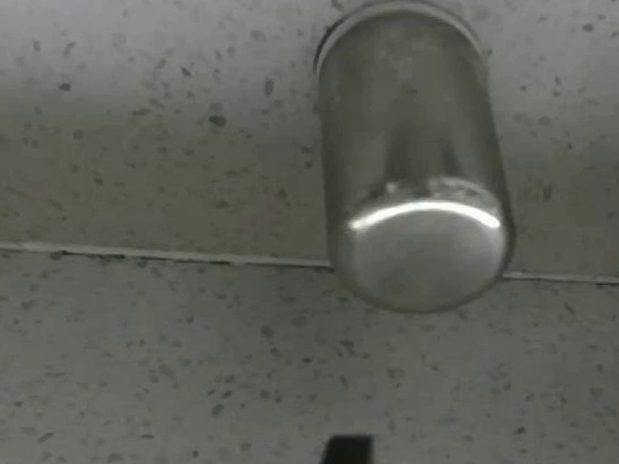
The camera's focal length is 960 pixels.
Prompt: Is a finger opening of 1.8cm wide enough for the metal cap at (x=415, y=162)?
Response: Nope.

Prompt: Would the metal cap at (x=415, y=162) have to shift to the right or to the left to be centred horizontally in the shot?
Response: left

